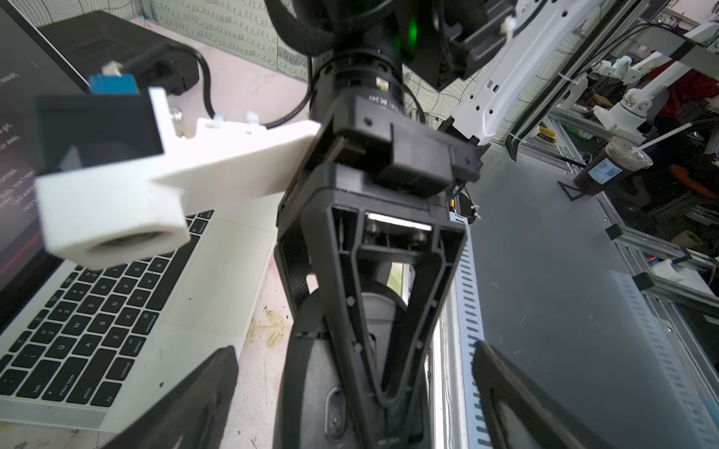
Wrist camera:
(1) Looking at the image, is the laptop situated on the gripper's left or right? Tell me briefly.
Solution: Left for the laptop.
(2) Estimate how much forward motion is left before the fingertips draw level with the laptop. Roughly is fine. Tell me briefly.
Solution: 4 inches forward.
